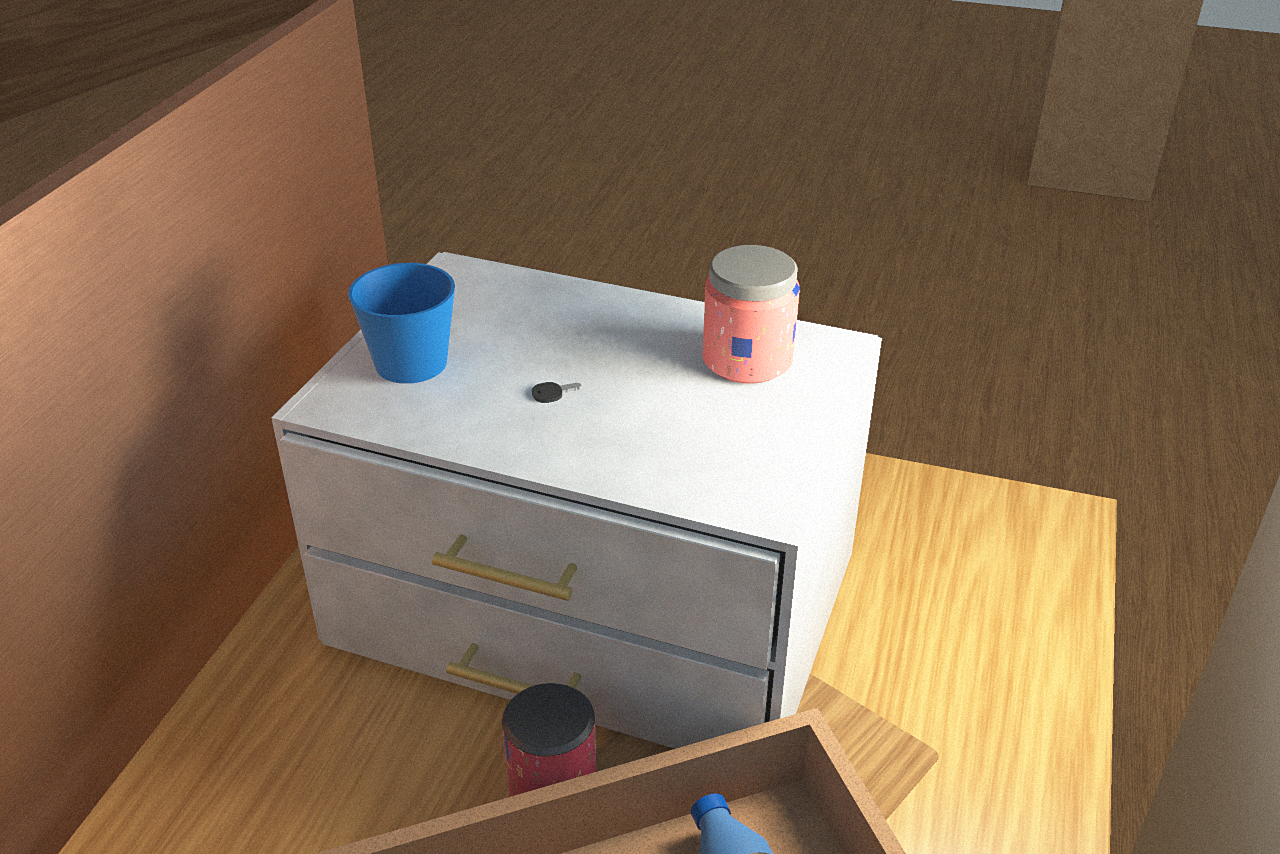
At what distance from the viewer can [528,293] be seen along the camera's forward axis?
4.043 feet

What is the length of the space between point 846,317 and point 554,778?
2185 millimetres

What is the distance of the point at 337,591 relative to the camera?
115.6 centimetres

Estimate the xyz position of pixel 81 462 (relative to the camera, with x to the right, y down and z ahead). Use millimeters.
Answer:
(-463, 29, 1057)

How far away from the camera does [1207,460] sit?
2.614 m

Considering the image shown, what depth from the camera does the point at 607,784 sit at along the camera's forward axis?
1007mm

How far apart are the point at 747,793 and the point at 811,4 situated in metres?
4.235

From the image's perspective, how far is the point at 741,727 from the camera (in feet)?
3.500

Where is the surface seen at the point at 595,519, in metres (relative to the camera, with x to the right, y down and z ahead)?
(-0.034, 0.072, 0.987)

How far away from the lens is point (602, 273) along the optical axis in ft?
10.538

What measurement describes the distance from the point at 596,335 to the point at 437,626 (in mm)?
299

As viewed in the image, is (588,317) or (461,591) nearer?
(461,591)

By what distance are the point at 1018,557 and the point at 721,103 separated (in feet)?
9.793

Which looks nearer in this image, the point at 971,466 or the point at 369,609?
the point at 369,609

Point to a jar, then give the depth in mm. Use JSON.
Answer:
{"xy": [750, 314], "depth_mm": 1063}

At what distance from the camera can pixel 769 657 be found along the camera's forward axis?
3.344 ft

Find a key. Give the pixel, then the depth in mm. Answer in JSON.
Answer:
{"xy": [552, 391], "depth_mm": 1096}

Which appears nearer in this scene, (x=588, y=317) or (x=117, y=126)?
(x=588, y=317)

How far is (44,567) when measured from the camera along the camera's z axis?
3.402ft
